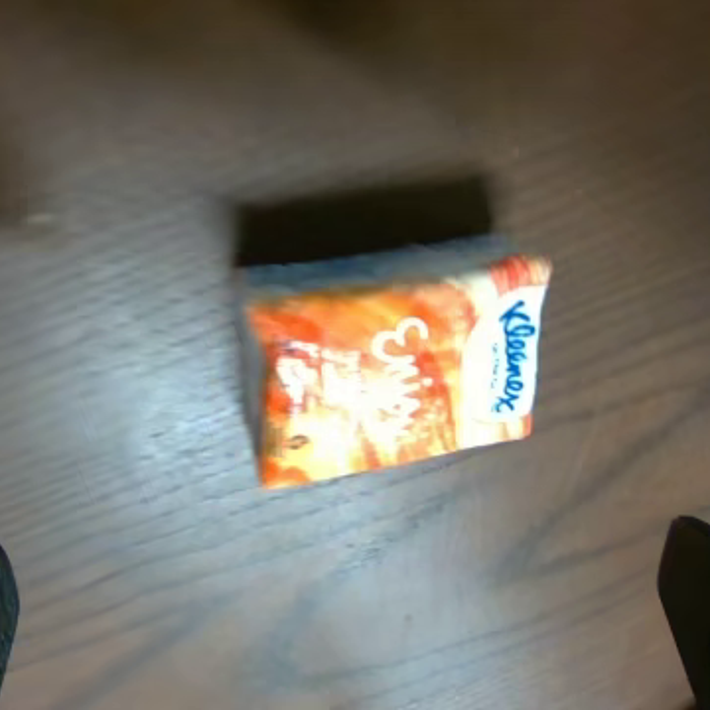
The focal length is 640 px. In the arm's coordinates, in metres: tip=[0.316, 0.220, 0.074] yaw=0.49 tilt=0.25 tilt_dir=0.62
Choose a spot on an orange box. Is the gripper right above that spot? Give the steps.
Orange box: at (401, 361)
Where the gripper would land: (262, 412)
Gap right in the picture ~ 0.032 m
Gap up in the picture ~ 0.010 m
Picture right, in the arm's axes = (cos(yaw), sin(yaw)) = (cos(0.49), sin(0.49)) = (0.882, 0.471)
Picture up, in the arm's axes = (-sin(yaw), cos(yaw)) = (-0.471, 0.882)
Move = gap right * picture right + gap up * picture up = 0.032 * (0.882, 0.471) + 0.010 * (-0.471, 0.882) = (0.024, 0.024) m
New position = tip + move = (0.316, 0.220) + (0.024, 0.024) = (0.340, 0.244) m
Length of the move = sqrt(0.024**2 + 0.024**2) = 0.034 m
Lined up (within 0.02 m)? 0.034 >= 0.02, so no
